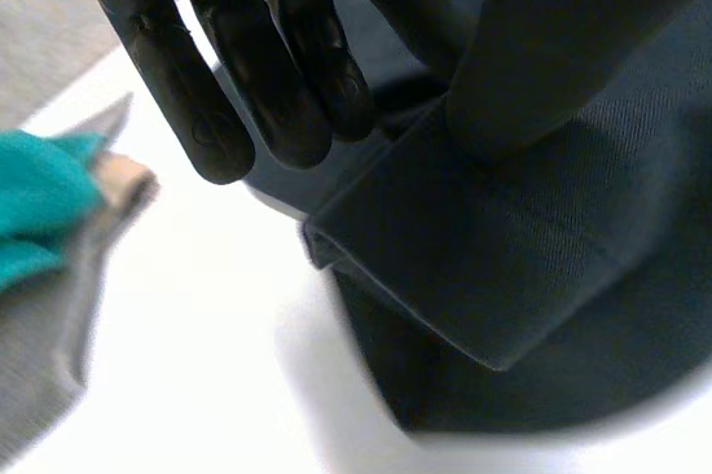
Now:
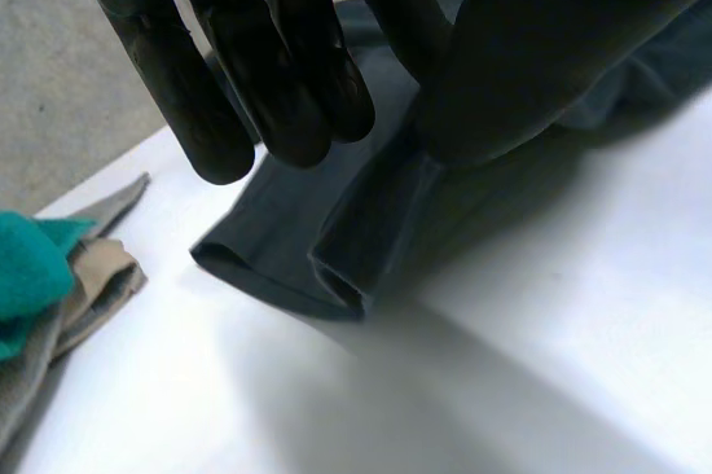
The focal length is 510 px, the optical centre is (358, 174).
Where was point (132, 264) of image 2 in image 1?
[148, 174]
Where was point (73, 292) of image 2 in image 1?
[97, 203]
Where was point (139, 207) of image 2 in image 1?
[131, 122]
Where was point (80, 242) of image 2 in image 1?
[92, 157]
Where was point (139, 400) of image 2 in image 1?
[188, 289]
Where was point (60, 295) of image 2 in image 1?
[89, 207]
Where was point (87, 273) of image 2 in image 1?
[105, 185]
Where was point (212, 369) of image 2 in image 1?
[253, 258]
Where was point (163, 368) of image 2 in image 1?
[204, 262]
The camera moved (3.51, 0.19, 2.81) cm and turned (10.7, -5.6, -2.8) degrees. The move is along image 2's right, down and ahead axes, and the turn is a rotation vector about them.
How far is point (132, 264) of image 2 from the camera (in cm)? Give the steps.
In image 1: (148, 174)
Lens distortion: small
With the camera's turn undone = (148, 174) rotated by (-10.7, 5.6, 2.8) degrees = (200, 260)
Disparity in x = 200 - 132 = 68 px
Pixels from centre = 200 - 358 = -158 px
Depth = (focal length · move right - pixels from centre · move ahead) / disparity = (510 · 3.51 - (-158) · 2.81) / 68 = (1790.1 - (-443.98)) / 68 = 2234.08 / 68 = 32.9 cm
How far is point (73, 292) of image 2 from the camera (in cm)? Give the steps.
In image 1: (97, 203)
Lens distortion: small
With the camera's turn undone = (97, 203) rotated by (-10.7, 5.6, 2.8) degrees = (148, 286)
Disparity in x = 148 - 73 = 75 px
Pixels from centre = 148 - 358 = -210 px
Depth = (focal length · move right - pixels from centre · move ahead) / disparity = (510 · 3.51 - (-210) · 2.81) / 75 = (1790.1 - (-590.1)) / 75 = 2380.2 / 75 = 31.7 cm
